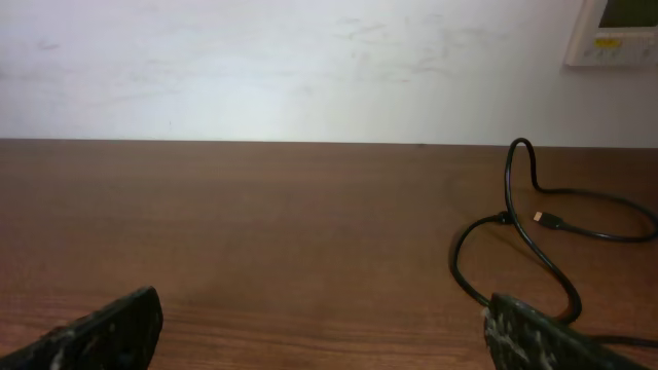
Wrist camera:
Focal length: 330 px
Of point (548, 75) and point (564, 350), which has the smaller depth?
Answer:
Going with point (564, 350).
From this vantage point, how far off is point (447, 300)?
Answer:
Approximately 31 centimeters.
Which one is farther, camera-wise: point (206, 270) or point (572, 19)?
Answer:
Point (572, 19) is the farther one.
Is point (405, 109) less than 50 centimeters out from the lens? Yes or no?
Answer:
No.
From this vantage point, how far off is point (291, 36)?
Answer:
Maybe 54 centimeters.
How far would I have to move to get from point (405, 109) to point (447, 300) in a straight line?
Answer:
Close to 37 centimeters.
